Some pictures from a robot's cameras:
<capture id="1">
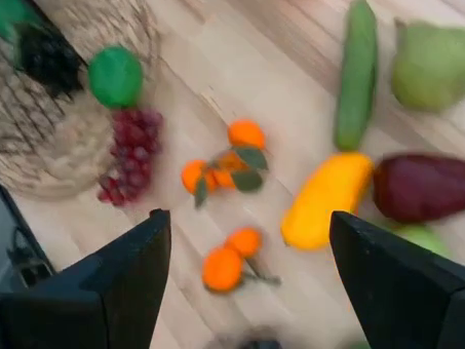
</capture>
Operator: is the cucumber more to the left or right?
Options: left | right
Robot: right
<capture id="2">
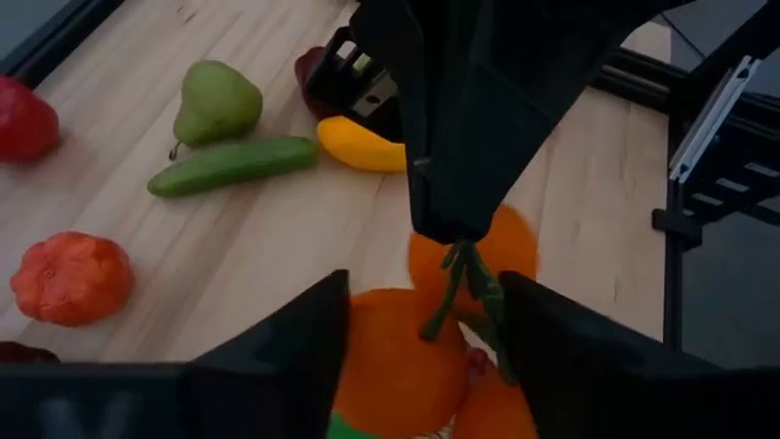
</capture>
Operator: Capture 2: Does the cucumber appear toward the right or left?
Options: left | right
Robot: left
